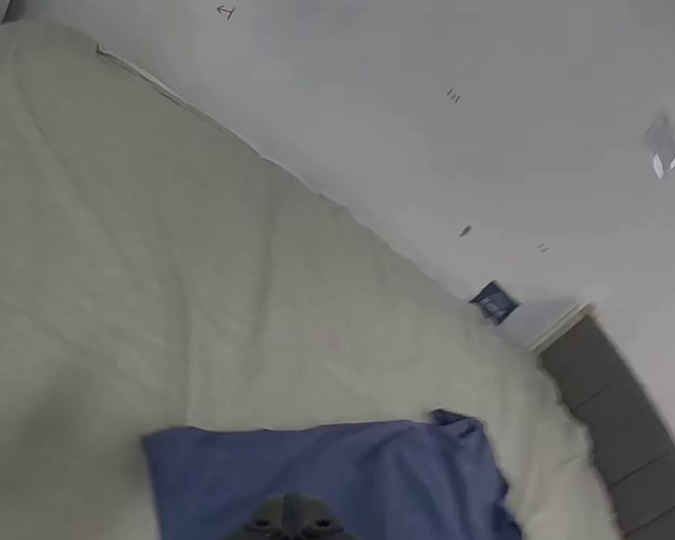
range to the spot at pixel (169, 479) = 10 in.
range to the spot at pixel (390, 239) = 51 in.
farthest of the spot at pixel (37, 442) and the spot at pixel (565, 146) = The spot at pixel (565, 146).
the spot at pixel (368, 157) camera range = 46 in.
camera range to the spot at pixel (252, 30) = 38 in.
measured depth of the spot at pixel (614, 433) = 38 in.
